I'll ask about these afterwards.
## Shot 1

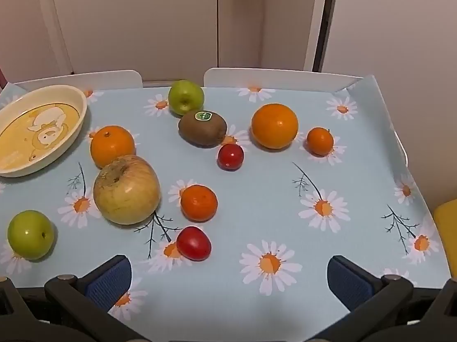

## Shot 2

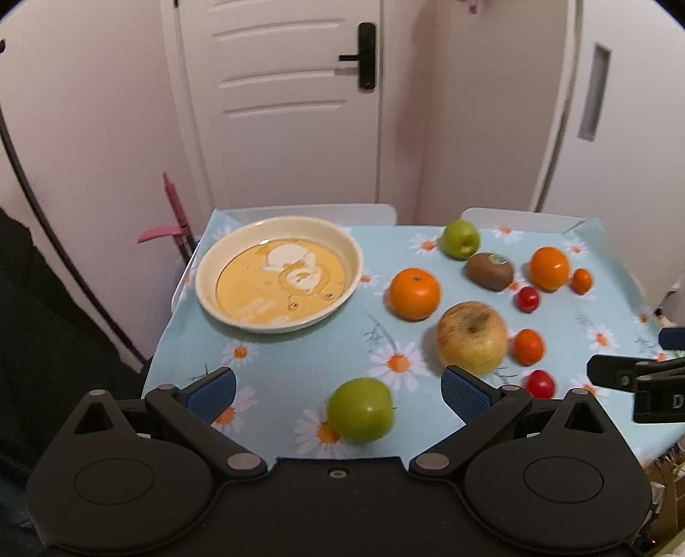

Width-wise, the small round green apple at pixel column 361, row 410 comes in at 54 millimeters.
